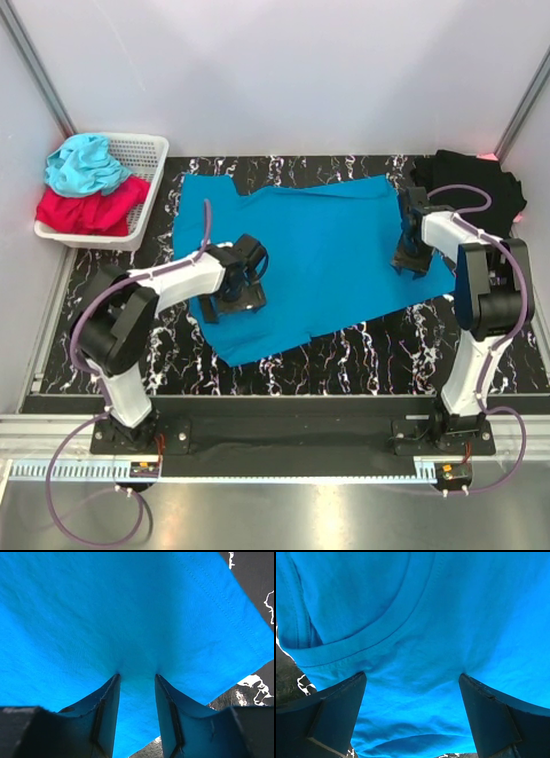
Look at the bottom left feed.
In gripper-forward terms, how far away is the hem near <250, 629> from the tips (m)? 0.023 meters ahead.
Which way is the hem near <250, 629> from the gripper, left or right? Right, as far as I can tell.
